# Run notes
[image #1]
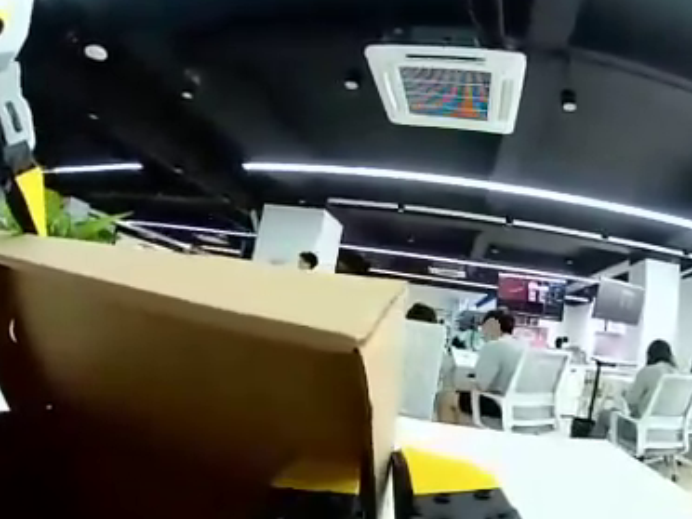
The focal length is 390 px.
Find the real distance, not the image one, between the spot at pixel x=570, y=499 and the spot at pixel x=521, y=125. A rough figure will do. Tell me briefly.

Close to 305 cm.

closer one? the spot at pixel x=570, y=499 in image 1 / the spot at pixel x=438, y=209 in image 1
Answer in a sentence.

The spot at pixel x=570, y=499 in image 1 is closer to the camera.

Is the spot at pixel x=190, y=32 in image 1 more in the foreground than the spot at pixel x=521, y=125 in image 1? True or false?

True

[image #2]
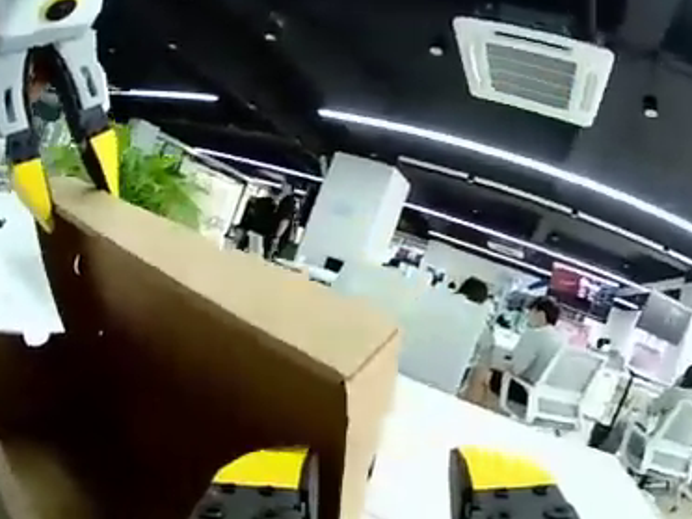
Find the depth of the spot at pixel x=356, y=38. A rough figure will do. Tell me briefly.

277 cm.

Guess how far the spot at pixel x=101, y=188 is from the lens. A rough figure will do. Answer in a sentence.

It's about 23 cm away.

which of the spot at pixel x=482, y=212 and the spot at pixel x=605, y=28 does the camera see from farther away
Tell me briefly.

The spot at pixel x=482, y=212, I'd say.

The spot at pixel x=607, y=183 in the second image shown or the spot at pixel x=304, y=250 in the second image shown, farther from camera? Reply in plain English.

Farther: the spot at pixel x=304, y=250 in the second image shown

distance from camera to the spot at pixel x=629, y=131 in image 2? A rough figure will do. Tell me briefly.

Depth: 240 cm.

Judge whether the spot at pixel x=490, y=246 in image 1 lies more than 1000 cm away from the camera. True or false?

False

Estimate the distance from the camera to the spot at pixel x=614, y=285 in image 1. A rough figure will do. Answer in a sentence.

The spot at pixel x=614, y=285 in image 1 sits about 273 cm away.

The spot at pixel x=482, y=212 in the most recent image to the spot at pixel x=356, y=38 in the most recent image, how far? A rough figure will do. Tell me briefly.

Estimated: 300 cm.

